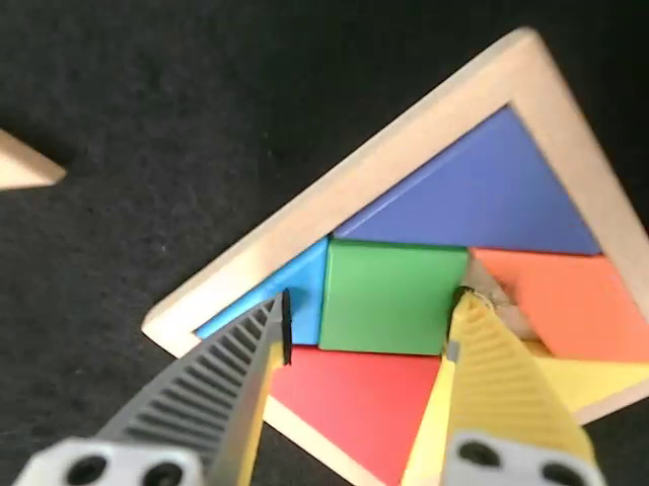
distance from camera to the small blue triangle at (308, 285)?
[A] 122 mm [B] 174 mm [C] 86 mm [D] 60 mm
[A] 122 mm
what depth is the green square at (393, 299) at
[A] 70 mm [B] 124 mm [C] 220 mm [D] 39 mm
[B] 124 mm
please estimate depth for the square wooden tray at (335, 192)
[A] 109 mm [B] 162 mm
[A] 109 mm
Give me the depth of the yellow triangle at (599, 379).
[A] 143 mm [B] 74 mm [C] 38 mm
[A] 143 mm
For this photo, is the red triangle at (356, 390) or the big violet-blue triangle at (477, 208) closer to the camera?
[A] the big violet-blue triangle [B] the red triangle
[A] the big violet-blue triangle
How far is the small blue triangle at (308, 285) to the green square at (393, 299)?
23 mm.
Distance of point (371, 79) from the lens?
[A] 49 mm [B] 23 mm [C] 104 mm
[C] 104 mm
